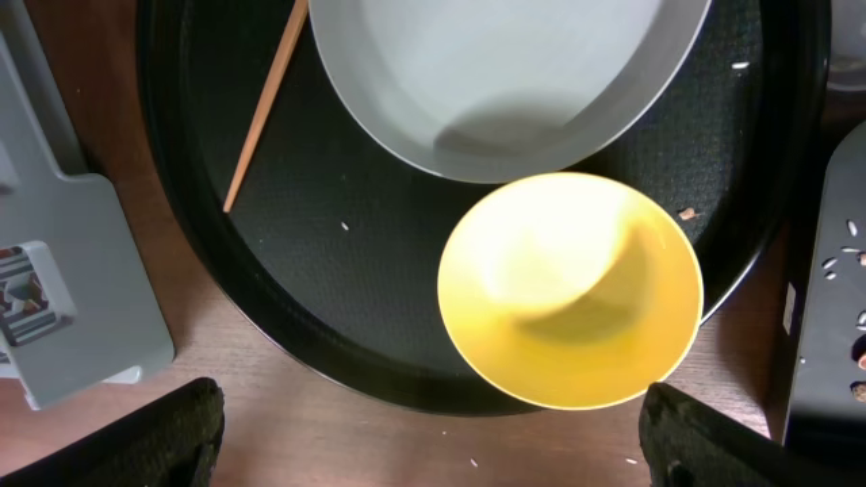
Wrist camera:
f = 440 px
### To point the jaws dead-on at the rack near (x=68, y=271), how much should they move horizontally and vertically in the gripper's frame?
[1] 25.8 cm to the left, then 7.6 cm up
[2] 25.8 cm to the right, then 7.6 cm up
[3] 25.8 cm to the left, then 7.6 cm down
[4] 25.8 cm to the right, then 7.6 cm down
[3] 25.8 cm to the left, then 7.6 cm down

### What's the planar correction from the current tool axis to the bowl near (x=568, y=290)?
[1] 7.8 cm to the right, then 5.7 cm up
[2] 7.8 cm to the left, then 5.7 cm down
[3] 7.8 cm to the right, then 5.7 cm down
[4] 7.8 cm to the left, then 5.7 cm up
[3] 7.8 cm to the right, then 5.7 cm down

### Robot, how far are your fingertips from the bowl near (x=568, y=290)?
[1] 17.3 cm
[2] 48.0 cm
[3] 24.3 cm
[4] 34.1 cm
[1] 17.3 cm

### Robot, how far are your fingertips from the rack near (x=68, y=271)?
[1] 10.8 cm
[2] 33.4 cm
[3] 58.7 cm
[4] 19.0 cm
[2] 33.4 cm

